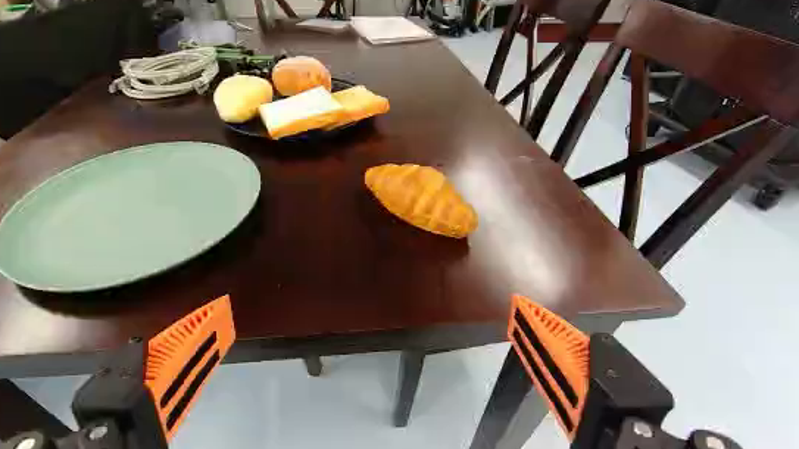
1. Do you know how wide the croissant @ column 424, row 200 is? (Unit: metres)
0.066 m
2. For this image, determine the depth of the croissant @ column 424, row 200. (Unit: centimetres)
35.1 cm
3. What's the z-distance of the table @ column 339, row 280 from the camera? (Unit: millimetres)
314 mm
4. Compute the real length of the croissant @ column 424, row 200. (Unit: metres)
0.132 m
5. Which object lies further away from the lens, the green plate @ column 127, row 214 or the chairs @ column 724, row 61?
the chairs
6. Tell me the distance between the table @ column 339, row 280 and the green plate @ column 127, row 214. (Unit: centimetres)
24.6 cm
